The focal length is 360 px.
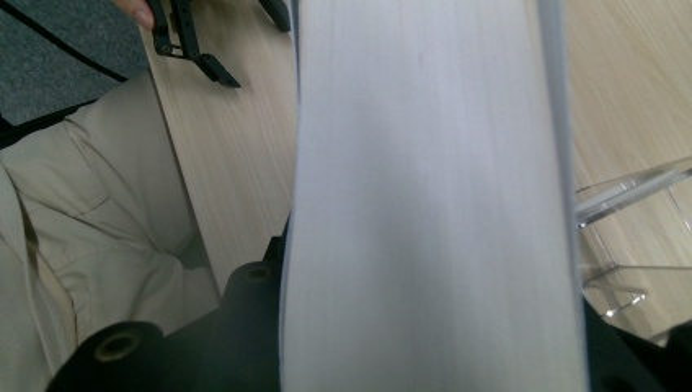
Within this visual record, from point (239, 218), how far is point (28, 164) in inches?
9.20

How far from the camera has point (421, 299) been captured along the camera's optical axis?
0.207 ft

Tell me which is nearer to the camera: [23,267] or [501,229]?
[501,229]

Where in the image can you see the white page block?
(428, 203)

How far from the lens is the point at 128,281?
346mm

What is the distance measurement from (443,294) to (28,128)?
1.837 ft

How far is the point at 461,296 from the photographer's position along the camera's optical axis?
0.06 metres

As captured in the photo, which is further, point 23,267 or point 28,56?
point 28,56

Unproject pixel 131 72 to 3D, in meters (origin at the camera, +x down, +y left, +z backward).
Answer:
(-0.362, 0.631, -1.039)

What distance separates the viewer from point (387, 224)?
6.5cm

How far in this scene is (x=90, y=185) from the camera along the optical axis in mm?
363

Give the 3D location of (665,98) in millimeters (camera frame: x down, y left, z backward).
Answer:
(-102, -338, -372)

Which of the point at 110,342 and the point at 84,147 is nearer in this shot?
the point at 110,342

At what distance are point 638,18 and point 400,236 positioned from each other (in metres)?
0.49

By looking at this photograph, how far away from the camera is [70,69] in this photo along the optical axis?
1038 millimetres

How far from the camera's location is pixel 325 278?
0.07m

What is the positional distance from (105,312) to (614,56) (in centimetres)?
57.6

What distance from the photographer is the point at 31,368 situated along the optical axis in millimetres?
289
